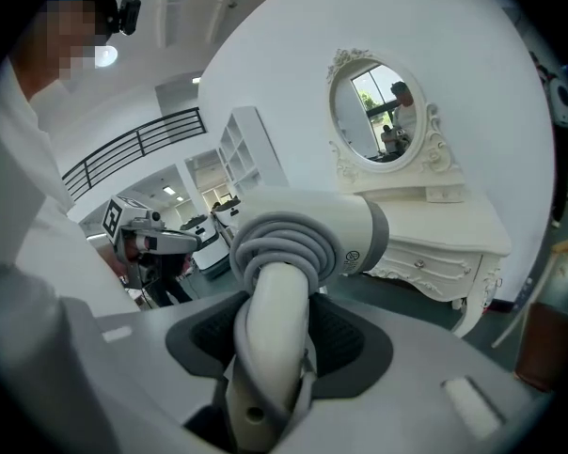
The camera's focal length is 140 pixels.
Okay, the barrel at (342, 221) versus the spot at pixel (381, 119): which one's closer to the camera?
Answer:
the barrel at (342, 221)
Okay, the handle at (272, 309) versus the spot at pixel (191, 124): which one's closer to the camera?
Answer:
the handle at (272, 309)
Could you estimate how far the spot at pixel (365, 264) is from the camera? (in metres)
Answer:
0.11 m
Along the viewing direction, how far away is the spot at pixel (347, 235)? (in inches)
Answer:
4 in
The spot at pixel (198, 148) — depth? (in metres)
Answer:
2.80 m
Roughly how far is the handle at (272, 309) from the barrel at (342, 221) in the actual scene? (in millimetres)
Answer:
76 mm
